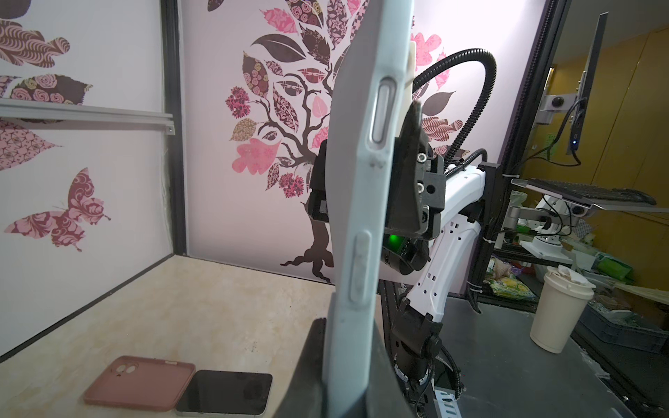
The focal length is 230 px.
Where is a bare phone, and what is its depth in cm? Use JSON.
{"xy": [221, 394], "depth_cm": 41.1}
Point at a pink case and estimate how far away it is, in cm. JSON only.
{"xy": [140, 384], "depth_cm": 41.2}
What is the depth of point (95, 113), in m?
0.530
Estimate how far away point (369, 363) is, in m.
0.065
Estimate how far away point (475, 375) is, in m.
0.510
